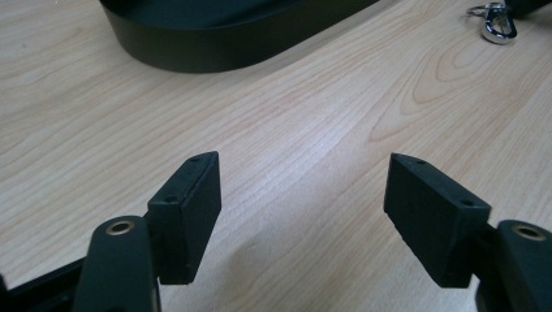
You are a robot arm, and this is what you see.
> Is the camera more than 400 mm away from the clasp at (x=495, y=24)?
No
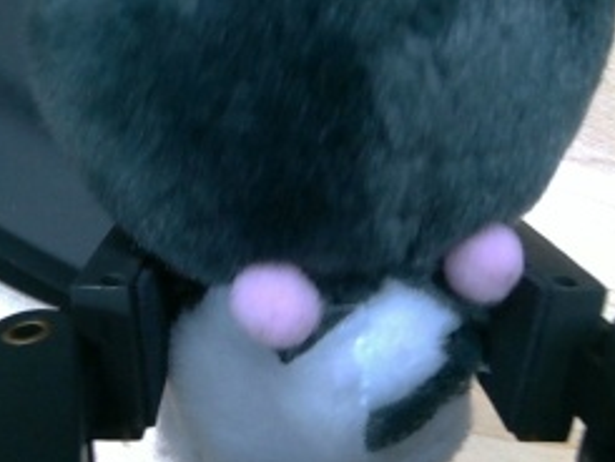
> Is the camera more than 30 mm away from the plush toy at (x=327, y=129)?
Yes
